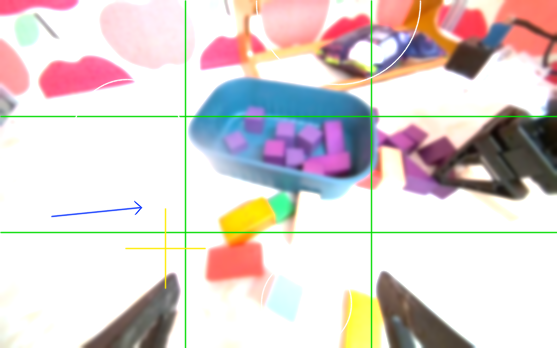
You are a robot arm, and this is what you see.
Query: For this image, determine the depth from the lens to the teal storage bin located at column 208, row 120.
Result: roughly 296mm
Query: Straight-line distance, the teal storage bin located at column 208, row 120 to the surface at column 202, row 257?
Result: roughly 181mm
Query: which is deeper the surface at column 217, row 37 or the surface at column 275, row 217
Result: the surface at column 217, row 37
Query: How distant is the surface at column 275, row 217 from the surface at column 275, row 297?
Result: roughly 80mm
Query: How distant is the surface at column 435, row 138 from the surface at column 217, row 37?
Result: roughly 497mm
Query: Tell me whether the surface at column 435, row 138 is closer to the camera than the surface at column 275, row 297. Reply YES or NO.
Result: NO
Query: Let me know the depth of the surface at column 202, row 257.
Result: roughly 226mm
